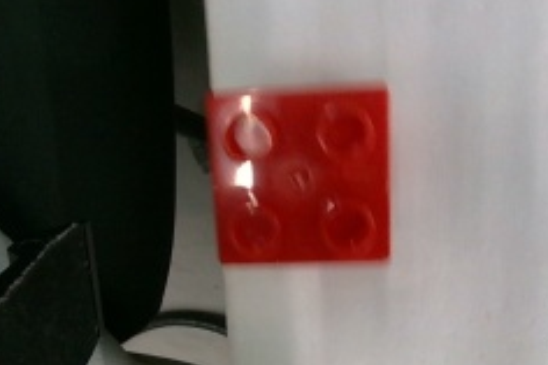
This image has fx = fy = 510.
(1) how wide is the red brick, more than 2 in?
[A] Yes [B] No
Solution: B
